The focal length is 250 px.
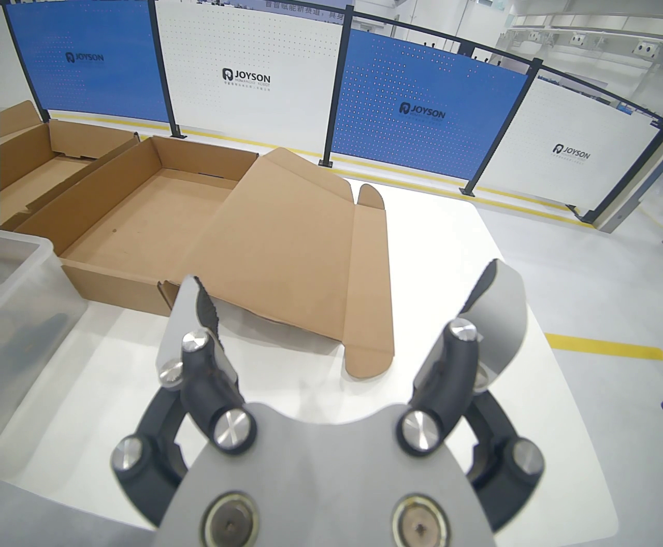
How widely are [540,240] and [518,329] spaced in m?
2.650

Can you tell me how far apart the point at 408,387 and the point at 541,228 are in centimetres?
272.2

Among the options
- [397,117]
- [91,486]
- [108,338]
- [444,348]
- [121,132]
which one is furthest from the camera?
[397,117]

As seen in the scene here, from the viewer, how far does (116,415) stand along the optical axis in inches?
8.46

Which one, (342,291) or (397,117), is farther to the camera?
(397,117)

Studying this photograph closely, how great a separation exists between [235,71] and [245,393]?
2.572 metres

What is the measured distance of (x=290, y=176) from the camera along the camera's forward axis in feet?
1.488

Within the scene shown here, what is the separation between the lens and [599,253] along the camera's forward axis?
82.43 inches

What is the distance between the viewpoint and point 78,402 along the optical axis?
0.214m

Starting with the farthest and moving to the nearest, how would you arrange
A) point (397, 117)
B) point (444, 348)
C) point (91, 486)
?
point (397, 117)
point (91, 486)
point (444, 348)

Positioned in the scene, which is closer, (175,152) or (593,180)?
(175,152)

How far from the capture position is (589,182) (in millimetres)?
2275

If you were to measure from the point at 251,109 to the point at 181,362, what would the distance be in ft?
8.746

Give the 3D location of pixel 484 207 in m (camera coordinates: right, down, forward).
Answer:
(1.453, -0.534, 2.293)

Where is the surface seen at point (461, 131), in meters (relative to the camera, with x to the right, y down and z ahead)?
(1.167, -1.176, 2.144)

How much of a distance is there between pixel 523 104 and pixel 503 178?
0.681 metres

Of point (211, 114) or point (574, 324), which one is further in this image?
point (211, 114)

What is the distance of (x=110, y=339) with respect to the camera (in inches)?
10.18

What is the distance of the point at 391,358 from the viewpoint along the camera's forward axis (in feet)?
0.954

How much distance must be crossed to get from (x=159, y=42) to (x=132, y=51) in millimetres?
268

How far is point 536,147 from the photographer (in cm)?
213.3

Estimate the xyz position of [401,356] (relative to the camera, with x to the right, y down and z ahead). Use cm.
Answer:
(8.7, 11.3, 30.1)

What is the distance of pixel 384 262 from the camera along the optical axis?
0.402m
